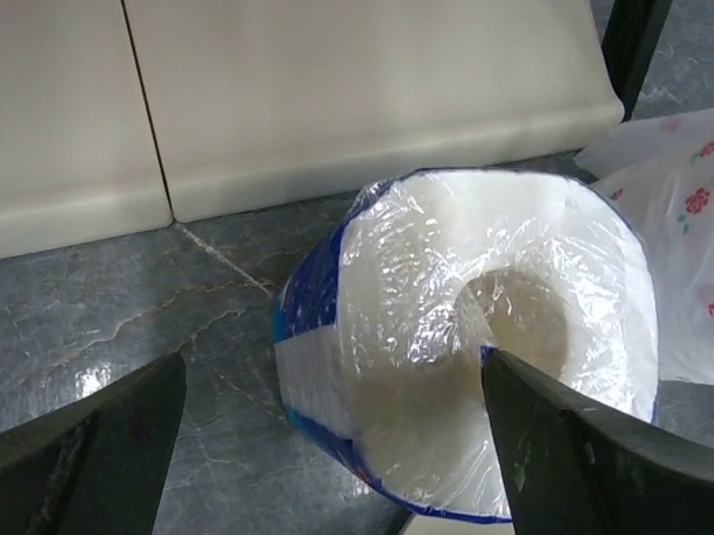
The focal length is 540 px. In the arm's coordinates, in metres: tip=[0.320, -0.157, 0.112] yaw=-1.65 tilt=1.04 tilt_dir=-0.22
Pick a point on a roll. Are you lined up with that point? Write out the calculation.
Roll: at (445, 264)
Spot straight below the gripper: (333, 366)
Gap right in the picture ≈ 0.029 m
Gap up in the picture ≈ 0.028 m
Picture right, in the arm's axes = (cos(yaw), sin(yaw)) = (cos(-1.65), sin(-1.65)) = (-0.079, -0.997)
Picture up, in the arm's axes = (-sin(yaw), cos(yaw)) = (0.997, -0.079)
Move = gap right · picture right + gap up · picture up = 0.029 · (-0.079, -0.997) + 0.028 · (0.997, -0.079) = (0.026, -0.031) m
Target = tip + move = (0.320, -0.157) + (0.026, -0.031) = (0.346, -0.188) m
Length of the move = √(0.026² + (-0.031)²) = 0.040 m
Lined up (within 0.02 m)? 0.040 ≥ 0.02, so no
